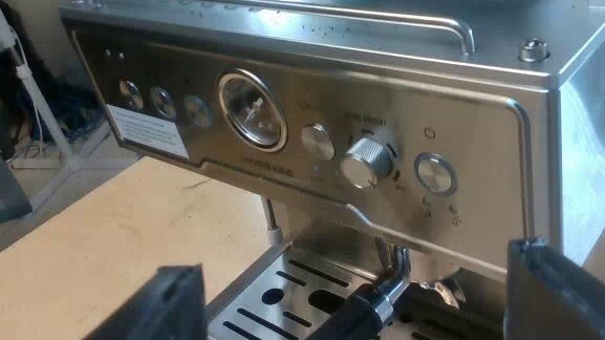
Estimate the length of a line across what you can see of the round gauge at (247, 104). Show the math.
Real size ≈ 4.3 cm
Edges: (229, 73), (274, 150)
Size in pixels = sqrt((274 - 229)^2 + (150 - 73)^2) = 89 px
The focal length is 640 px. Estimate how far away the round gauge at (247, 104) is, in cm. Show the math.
Depth = focal length * real size / size in pixels = 640 * 4.3 / 89 = 30.9 cm
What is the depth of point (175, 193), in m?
0.803
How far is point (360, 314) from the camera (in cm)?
35.7
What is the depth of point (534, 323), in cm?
10.4
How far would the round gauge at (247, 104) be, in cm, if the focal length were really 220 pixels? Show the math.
Depth = focal length * real size / size in pixels = 220 * 4.3 / 89 = 10.6 cm
